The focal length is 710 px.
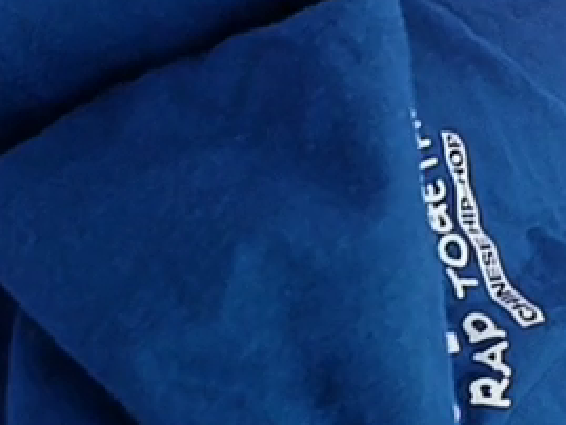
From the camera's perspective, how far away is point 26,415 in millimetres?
84

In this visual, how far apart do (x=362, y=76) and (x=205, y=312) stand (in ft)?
0.108

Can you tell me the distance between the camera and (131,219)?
0.083m

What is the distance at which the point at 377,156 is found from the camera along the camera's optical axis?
8.0cm

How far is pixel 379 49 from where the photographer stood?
0.278 ft

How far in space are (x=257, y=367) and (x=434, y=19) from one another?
262 millimetres

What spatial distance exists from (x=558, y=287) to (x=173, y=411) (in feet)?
0.804

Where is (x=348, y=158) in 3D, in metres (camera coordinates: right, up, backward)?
(0.007, 0.006, -0.080)

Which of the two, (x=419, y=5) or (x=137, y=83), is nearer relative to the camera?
(x=137, y=83)

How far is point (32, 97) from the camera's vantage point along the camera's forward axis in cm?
10.1

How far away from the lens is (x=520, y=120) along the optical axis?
1.055 feet

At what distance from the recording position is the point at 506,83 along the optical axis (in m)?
0.323

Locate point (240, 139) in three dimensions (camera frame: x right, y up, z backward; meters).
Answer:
(-0.005, 0.009, -0.084)

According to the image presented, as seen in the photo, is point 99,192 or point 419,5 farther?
point 419,5

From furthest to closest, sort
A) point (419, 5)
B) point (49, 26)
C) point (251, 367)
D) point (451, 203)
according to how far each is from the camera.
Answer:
point (419, 5) → point (451, 203) → point (49, 26) → point (251, 367)

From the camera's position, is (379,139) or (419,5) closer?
(379,139)

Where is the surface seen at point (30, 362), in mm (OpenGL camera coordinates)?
(-33, -19, -86)

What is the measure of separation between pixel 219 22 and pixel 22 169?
33mm

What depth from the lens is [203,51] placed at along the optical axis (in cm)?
9.5

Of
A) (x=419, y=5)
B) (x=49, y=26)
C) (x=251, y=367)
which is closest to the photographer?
(x=251, y=367)

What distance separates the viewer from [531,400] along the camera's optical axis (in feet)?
0.925
